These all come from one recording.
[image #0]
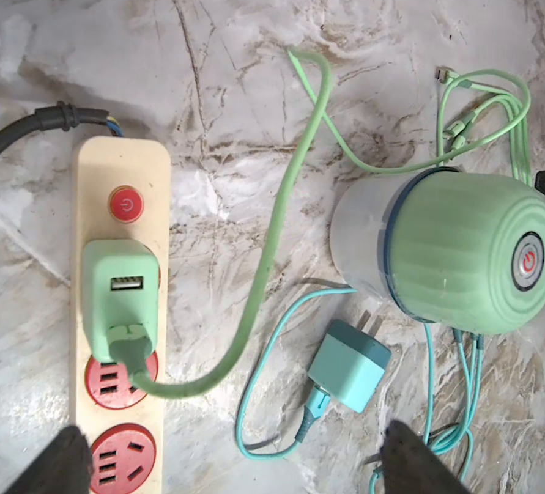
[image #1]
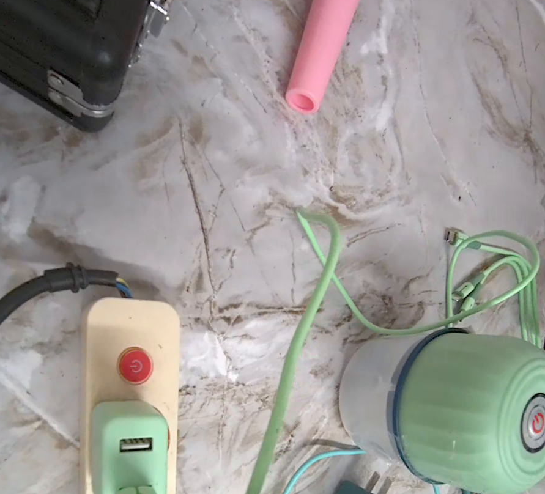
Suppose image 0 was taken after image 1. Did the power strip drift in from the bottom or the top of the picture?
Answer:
the bottom
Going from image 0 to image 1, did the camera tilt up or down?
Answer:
up
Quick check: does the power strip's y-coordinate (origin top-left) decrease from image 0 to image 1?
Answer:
no
